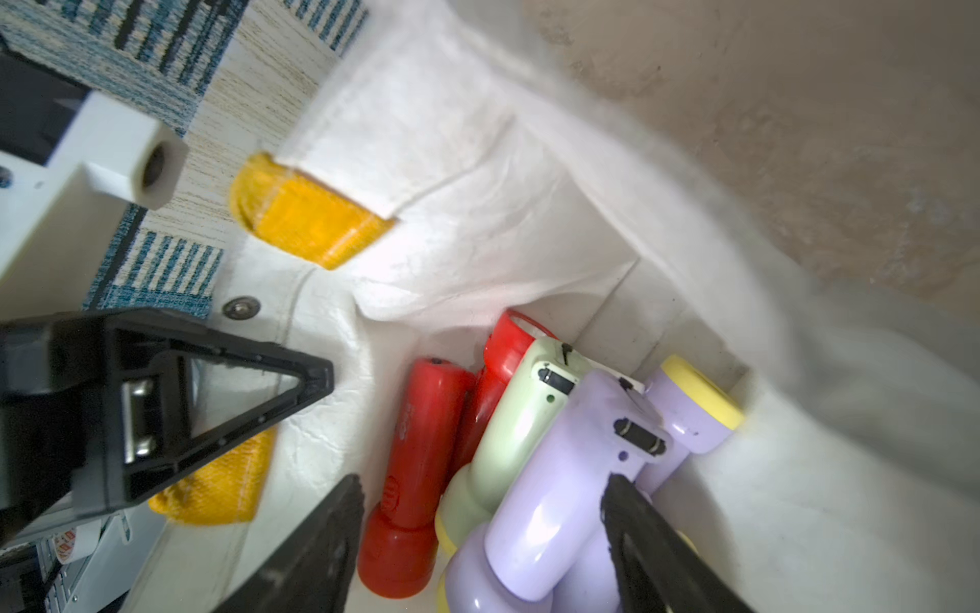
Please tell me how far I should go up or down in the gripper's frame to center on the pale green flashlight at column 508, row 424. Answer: Down by 3.8 centimetres.
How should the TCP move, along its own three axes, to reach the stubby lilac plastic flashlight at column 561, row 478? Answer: Right by 2.8 centimetres, down by 2.5 centimetres, forward by 2.7 centimetres.
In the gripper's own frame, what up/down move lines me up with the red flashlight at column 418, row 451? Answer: Down by 7.0 centimetres.
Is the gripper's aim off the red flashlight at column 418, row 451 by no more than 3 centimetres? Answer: No.
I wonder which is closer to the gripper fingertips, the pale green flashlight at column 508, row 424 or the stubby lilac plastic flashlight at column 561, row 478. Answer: The stubby lilac plastic flashlight.
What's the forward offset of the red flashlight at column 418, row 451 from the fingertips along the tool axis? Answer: ~7.8 centimetres.
